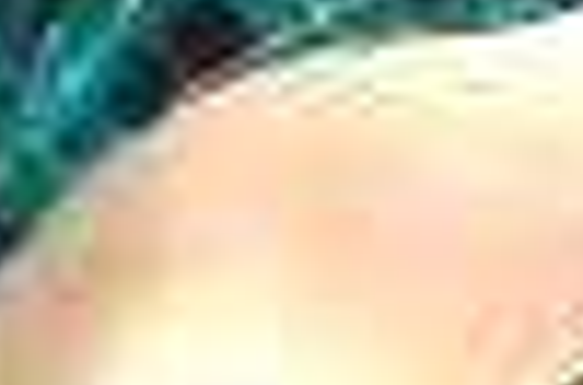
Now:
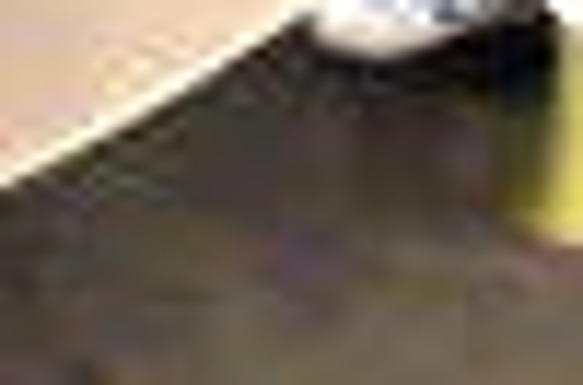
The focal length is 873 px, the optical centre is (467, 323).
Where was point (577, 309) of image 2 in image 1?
out of view
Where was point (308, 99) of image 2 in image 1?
hidden
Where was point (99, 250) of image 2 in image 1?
out of view
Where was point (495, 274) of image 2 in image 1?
out of view
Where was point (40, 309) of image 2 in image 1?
out of view
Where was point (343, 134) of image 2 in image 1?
hidden
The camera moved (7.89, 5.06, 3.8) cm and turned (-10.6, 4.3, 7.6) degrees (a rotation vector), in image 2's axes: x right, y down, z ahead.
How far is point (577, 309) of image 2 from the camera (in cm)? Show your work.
In image 1: out of view, so can't triangulate
Depth ≈ 135.2 cm
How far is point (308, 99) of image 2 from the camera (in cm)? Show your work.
In image 1: hidden, so can't triangulate
Depth ≈ 105.5 cm
